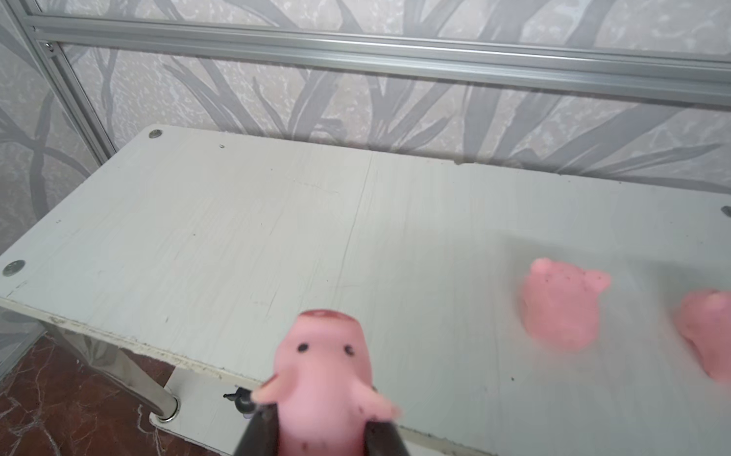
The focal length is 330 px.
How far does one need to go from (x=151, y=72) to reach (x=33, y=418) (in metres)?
0.522

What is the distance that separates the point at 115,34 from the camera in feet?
1.358

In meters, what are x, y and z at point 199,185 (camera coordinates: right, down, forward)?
(-0.140, -0.033, 0.257)

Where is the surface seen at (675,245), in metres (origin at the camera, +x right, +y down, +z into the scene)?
(0.193, 0.009, 0.242)

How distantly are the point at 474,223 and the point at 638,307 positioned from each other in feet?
0.308

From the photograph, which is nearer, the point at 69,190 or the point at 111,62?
the point at 111,62

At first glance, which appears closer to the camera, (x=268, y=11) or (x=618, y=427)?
(x=618, y=427)

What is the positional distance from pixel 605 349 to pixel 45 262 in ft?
1.127

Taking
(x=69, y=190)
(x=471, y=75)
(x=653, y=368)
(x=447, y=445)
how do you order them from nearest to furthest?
(x=447, y=445) < (x=653, y=368) < (x=471, y=75) < (x=69, y=190)

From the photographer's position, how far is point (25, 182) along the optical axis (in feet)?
1.629

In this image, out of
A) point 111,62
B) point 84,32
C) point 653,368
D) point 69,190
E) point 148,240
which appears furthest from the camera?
point 69,190

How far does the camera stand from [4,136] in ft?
1.488

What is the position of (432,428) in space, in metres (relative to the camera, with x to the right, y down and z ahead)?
(0.029, 0.084, 0.160)

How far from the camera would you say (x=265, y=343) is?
177mm

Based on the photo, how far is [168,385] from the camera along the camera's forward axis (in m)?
0.420

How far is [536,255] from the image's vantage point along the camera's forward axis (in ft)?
0.756

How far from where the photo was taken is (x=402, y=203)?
255 mm

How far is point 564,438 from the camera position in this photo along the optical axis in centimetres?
16.3

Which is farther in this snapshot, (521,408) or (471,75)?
(471,75)

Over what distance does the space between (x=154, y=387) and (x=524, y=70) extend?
1.693 ft

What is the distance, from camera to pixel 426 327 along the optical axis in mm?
192

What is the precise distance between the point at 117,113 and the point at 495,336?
0.695 metres

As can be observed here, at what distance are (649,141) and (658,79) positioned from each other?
9.1 centimetres
